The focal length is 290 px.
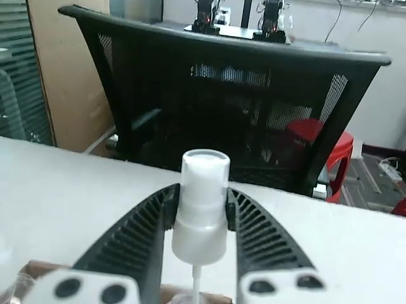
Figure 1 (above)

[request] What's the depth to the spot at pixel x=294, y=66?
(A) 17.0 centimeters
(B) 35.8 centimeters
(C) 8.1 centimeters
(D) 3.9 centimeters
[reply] (B)
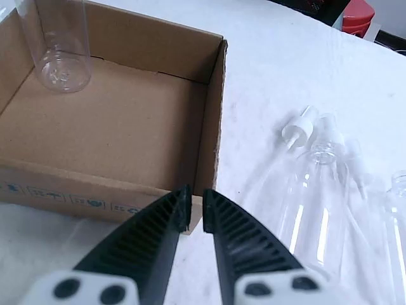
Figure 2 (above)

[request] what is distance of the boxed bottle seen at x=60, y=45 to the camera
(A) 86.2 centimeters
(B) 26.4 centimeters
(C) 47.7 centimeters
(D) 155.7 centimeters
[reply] (B)
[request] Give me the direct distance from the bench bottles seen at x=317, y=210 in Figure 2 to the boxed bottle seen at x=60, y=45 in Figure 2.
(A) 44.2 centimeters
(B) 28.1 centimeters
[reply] (B)
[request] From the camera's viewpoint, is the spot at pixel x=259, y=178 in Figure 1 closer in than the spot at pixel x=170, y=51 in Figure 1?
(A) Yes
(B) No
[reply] (B)
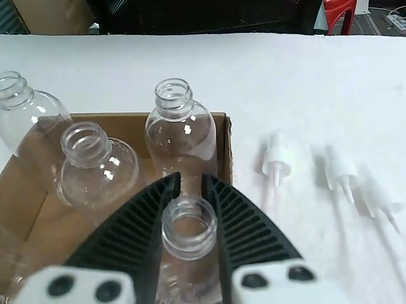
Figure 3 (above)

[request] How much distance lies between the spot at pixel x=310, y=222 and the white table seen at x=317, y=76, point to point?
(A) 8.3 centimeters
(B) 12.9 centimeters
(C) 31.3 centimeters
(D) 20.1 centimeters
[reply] (D)
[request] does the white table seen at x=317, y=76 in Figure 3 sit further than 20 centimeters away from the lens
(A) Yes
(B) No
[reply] (A)
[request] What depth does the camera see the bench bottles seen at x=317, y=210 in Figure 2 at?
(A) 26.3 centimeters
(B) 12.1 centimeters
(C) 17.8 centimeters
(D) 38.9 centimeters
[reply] (A)
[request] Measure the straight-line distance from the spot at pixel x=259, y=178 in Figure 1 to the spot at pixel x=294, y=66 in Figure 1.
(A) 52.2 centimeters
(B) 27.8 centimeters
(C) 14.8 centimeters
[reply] (B)
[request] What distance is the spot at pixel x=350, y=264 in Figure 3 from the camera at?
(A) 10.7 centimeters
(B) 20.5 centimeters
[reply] (B)
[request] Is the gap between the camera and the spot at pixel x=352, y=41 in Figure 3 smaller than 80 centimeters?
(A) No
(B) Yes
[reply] (B)
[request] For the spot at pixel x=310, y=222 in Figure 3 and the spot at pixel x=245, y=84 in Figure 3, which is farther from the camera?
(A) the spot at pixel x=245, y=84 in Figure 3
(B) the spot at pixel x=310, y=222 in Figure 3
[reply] (A)
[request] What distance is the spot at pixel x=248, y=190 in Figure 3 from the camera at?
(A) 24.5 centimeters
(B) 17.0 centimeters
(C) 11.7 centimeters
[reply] (A)
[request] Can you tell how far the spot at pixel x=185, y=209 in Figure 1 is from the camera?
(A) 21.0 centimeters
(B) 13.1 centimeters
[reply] (B)
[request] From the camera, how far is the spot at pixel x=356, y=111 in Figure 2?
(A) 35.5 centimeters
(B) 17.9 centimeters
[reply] (A)
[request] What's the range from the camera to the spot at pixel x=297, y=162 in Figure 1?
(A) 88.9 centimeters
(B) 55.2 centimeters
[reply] (B)
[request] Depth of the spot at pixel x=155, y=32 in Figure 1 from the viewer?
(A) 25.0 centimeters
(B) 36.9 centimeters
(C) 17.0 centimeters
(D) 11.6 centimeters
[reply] (B)
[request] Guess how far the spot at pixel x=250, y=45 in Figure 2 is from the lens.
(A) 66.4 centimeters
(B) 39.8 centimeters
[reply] (B)
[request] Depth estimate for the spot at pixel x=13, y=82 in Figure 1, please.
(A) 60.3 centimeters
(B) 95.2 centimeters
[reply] (B)
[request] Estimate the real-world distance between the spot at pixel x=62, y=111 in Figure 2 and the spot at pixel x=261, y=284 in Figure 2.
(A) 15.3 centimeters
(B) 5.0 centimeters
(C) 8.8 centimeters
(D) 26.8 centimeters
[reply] (D)
